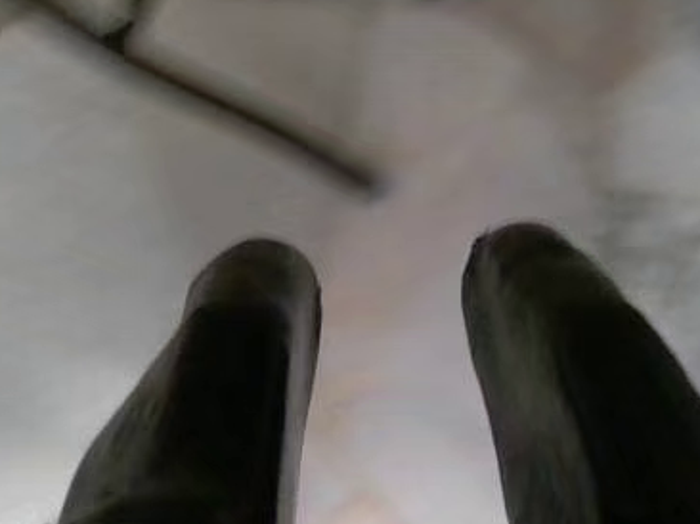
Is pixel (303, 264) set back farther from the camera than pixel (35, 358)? No
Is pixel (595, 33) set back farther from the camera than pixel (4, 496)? Yes
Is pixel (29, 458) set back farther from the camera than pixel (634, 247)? No
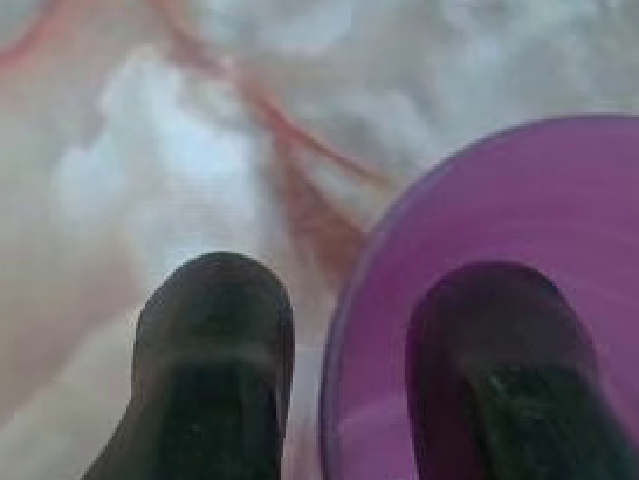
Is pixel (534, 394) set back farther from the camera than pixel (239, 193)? No
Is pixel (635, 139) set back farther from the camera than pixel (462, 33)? No
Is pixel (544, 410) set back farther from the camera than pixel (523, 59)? No
